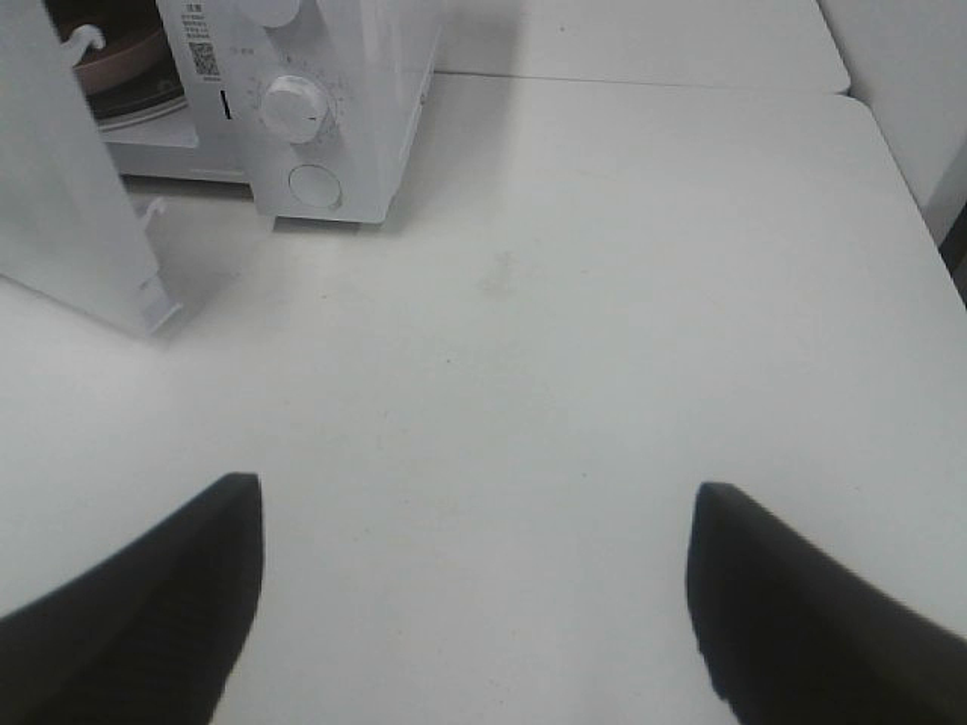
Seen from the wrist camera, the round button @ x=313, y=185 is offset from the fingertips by 106 millimetres left.
